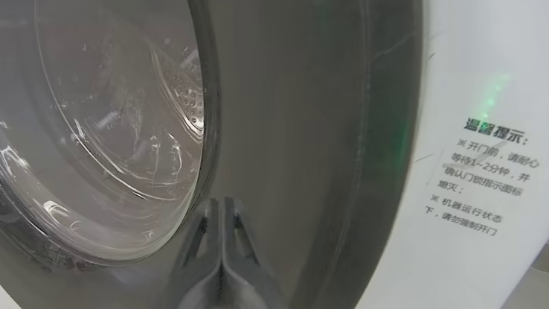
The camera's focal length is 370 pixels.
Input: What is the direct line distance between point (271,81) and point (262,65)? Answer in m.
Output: around 0.007 m
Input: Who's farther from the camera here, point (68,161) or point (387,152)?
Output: point (68,161)
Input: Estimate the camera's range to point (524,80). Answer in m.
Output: around 0.130 m
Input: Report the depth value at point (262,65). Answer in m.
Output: around 0.147 m
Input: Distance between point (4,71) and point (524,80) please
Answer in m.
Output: around 0.329 m
